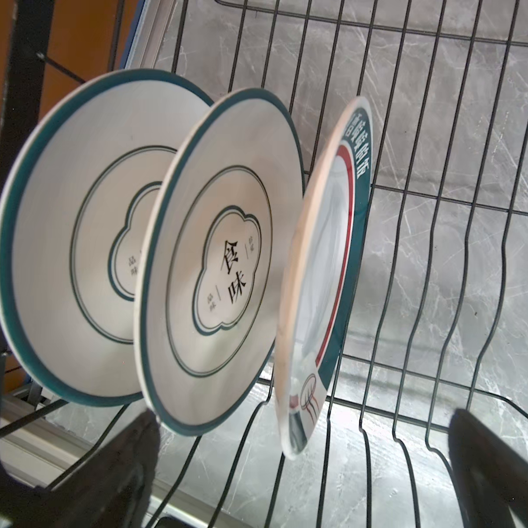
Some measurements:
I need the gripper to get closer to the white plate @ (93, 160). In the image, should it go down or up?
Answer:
Up
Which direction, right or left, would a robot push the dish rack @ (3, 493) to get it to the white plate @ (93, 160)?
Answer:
Right
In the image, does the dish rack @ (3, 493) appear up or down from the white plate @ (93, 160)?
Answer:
Down
